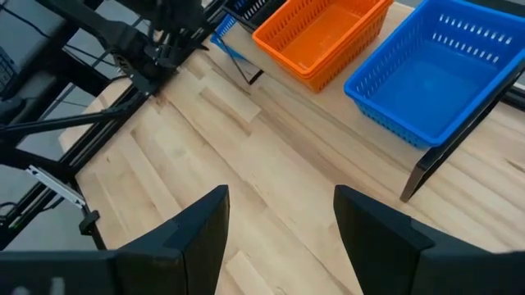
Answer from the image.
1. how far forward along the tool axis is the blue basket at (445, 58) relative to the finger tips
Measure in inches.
9.7 inches.
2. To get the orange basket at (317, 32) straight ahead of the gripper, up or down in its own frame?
Up.
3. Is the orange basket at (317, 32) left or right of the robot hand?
Right.
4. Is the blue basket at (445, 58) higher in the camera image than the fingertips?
Yes.
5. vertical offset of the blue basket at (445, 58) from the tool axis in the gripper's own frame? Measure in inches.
Up by 1.9 inches.
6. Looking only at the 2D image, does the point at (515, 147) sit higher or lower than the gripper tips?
Higher.
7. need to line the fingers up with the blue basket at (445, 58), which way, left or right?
Right.
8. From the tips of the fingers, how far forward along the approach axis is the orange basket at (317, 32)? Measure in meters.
0.341 meters.
